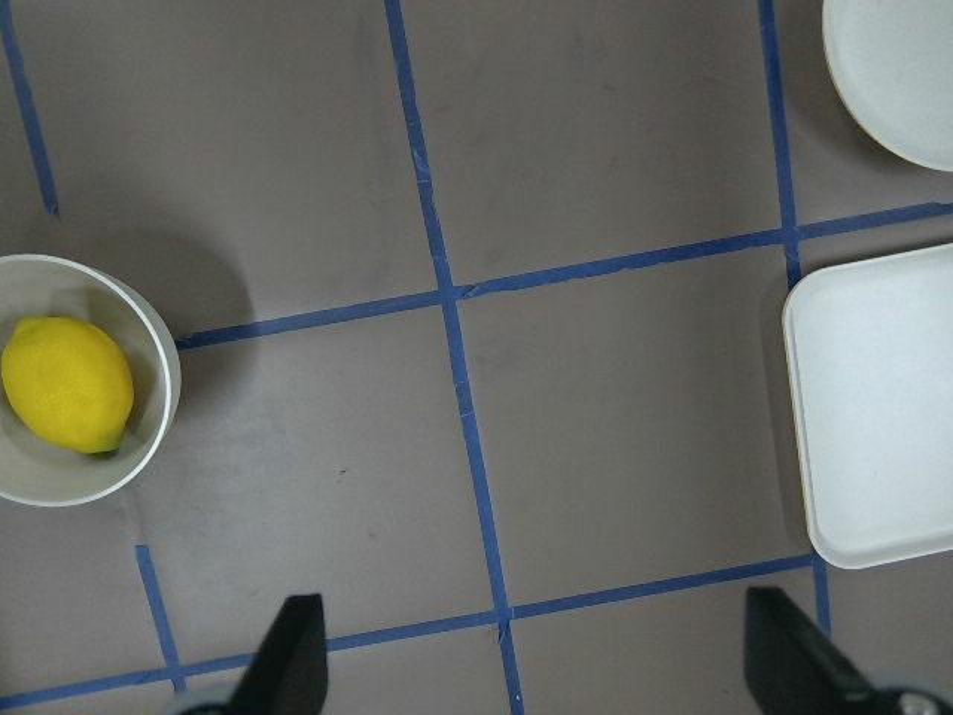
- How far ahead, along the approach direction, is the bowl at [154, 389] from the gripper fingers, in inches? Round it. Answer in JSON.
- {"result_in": 12}
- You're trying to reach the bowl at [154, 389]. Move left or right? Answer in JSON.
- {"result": "left"}
